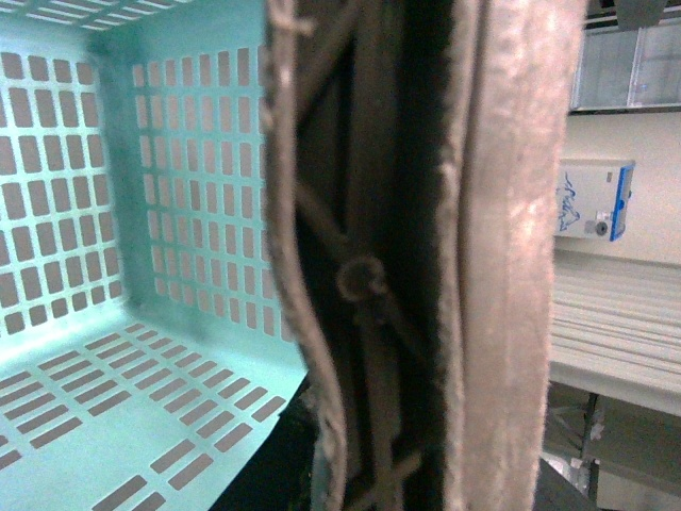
What's the range from the camera to the spot at column 76, row 319 (centimetres)?
Answer: 30.2 centimetres
How much distance separates the camera from the spot at column 201, row 224 (centimetres)?
Answer: 29.4 centimetres
Between the spot at column 213, row 364 and the spot at column 65, row 401, what's closest to the camera?
Answer: the spot at column 65, row 401
Next, the distance between the spot at column 65, row 401 and the spot at column 201, row 224. Use centimetres.
Answer: 13.9 centimetres
